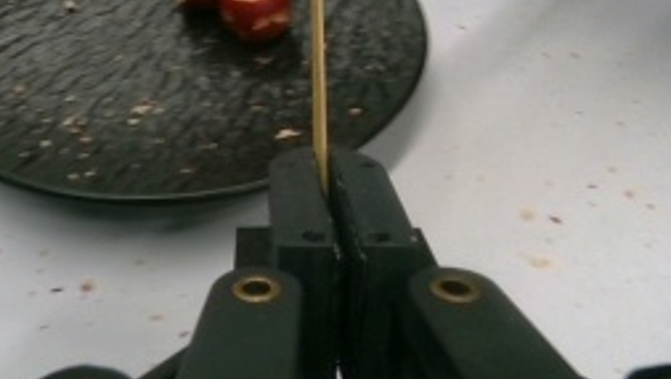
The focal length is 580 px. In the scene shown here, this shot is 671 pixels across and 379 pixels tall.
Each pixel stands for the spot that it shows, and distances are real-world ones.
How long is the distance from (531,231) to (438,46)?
10.5cm

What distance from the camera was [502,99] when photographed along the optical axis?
0.25 metres

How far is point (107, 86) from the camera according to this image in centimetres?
21.0

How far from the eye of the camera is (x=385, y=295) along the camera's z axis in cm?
7.7

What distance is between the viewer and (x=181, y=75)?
220 millimetres

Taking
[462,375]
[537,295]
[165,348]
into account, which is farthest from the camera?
[537,295]

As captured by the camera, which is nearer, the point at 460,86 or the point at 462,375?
the point at 462,375

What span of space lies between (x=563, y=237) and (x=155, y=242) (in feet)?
0.44

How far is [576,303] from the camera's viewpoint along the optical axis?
186 mm

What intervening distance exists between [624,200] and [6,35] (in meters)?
0.24

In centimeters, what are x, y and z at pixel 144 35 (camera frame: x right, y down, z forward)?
(-8.1, -6.6, 23.5)

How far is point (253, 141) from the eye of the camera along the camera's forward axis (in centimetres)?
19.3

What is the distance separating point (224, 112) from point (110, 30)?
0.241 feet

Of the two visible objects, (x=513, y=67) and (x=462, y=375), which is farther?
(x=513, y=67)

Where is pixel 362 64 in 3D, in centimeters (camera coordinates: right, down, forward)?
(1.0, -4.9, 22.6)

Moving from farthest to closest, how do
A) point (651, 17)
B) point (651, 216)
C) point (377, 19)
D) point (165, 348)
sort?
point (651, 17) > point (377, 19) > point (651, 216) > point (165, 348)

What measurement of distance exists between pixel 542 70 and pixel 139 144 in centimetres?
17.9

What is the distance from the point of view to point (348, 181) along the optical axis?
0.10 m

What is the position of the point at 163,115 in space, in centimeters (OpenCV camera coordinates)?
(-6.3, -2.7, 20.3)

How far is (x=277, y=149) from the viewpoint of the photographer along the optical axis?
18.8 cm

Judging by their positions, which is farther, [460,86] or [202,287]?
[460,86]

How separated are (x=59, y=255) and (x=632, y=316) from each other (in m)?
0.18

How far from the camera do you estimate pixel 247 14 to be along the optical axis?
228mm
